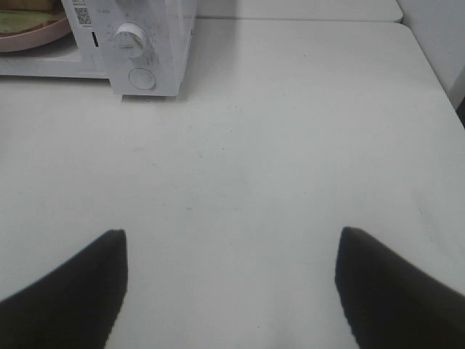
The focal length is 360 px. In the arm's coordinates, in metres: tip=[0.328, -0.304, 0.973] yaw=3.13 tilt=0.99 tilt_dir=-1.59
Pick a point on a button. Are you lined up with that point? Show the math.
Button: pixel (142, 79)
Going straight down, the gripper lands: below the image
Offset right in the image ≈ -0.112 m
Offset up in the image ≈ 0.338 m
Image right, in the arm's axes = (cos(yaw), sin(yaw)) = (cos(3.13), sin(3.13)) = (-1.000, 0.012)
Image up, in the arm's axes = (-sin(yaw), cos(yaw)) = (-0.012, -1.000)
Move = offset right * image right + offset up * image up = -0.112 * (-1.000, 0.012) + 0.338 * (-0.012, -1.000) = (0.108, -0.339) m
Target = tip + move = (0.328, -0.304) + (0.108, -0.339) = (0.436, -0.643) m
Distance to move = sqrt(0.108^2 + (-0.339)^2) = 0.356 m
Lined up (within 0.02 m)? 0.356 >= 0.02, so no
